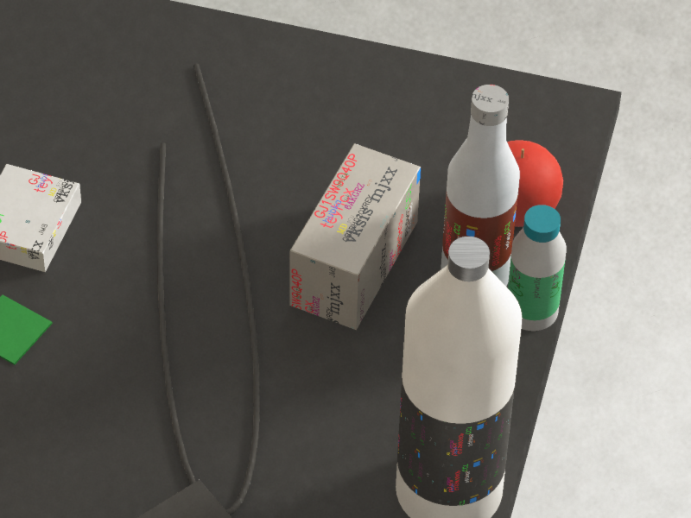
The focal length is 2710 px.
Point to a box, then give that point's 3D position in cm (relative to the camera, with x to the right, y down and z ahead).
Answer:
(354, 236), at (0.8, -1.9, 229.4)

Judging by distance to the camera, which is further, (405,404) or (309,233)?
(309,233)

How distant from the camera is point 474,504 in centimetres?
217.7

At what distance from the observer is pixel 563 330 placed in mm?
3130

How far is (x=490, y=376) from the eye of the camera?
2041 mm

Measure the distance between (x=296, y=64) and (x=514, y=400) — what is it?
1.392ft

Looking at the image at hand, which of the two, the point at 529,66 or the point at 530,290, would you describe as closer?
the point at 530,290

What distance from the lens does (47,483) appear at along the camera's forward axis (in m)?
2.226

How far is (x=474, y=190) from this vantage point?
223.8 cm

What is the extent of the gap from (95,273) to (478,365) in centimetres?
46.9

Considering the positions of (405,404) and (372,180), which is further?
(372,180)

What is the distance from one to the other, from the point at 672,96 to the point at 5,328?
127.7 centimetres

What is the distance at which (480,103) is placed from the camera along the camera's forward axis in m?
2.184

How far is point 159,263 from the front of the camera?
2.363 metres

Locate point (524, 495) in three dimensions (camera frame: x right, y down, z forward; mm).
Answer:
(198, 261, 2987)

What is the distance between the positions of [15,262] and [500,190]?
1.440ft

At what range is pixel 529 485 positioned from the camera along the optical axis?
2996 millimetres

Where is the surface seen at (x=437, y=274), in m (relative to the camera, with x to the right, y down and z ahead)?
(0.069, 0.011, 2.025)
